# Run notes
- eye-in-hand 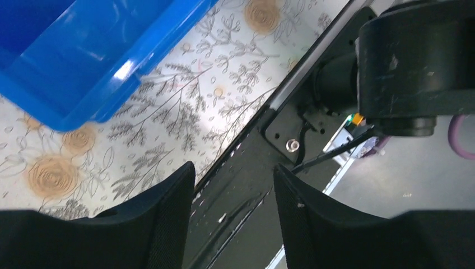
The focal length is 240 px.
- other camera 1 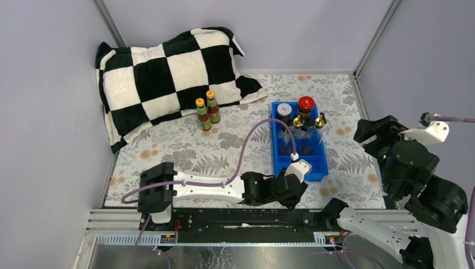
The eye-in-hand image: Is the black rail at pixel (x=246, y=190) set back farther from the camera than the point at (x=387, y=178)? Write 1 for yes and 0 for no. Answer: 0
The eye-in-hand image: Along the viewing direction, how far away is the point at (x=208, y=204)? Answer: 25.5 centimeters.
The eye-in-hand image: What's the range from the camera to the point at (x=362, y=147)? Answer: 29.7 centimeters.
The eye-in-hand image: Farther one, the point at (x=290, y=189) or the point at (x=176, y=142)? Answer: The point at (x=176, y=142).
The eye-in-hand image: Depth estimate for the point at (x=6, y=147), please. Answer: 20.7 centimeters.
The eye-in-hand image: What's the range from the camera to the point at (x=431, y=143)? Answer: 32.5 centimeters.
